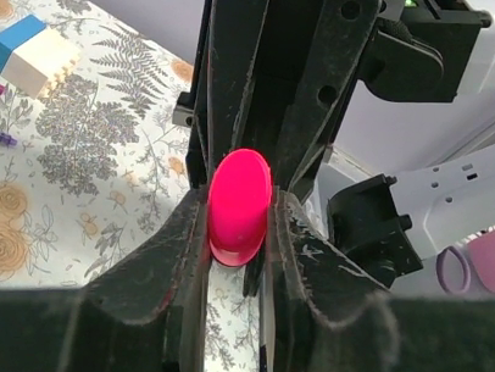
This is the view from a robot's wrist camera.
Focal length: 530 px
Q1. In this picture, how far from the camera is the pink cap located at x=239, y=189, in millimeters? Reply in plain English.
A1. Estimated at 129 mm.

Q2. how wide the pink cap located at x=239, y=189 is, in millimeters? Reply in plain English.
A2. About 15 mm across.

Q3. Please estimate the real-world length of the pink cap located at x=239, y=189, taking its longest visible dimension. In millimeters, please. Reply in plain English.
A3. About 29 mm.

